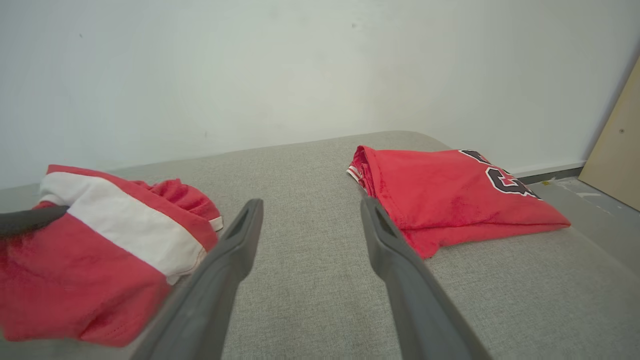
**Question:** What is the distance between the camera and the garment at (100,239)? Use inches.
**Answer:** 7.1

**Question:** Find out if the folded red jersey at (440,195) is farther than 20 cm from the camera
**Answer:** yes

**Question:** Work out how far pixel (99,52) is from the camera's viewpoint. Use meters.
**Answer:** 0.483

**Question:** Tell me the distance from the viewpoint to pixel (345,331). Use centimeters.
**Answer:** 18.1

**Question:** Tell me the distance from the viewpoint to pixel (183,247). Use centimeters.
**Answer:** 20.0

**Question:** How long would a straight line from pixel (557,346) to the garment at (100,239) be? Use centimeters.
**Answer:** 35.0

